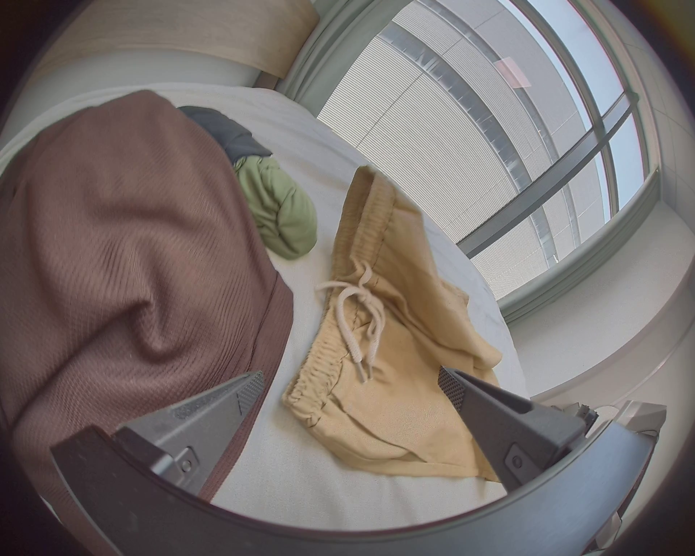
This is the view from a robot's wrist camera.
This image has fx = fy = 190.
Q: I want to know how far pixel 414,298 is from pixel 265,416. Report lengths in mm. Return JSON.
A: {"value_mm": 175}
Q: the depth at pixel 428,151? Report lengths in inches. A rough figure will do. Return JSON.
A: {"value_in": 37}
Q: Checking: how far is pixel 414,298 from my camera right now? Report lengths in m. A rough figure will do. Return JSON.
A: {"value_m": 0.20}
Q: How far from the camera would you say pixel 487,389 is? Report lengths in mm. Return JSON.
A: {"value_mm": 57}
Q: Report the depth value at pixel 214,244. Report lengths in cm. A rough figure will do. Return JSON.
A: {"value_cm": 11}
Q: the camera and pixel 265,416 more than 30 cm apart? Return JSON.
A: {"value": false}
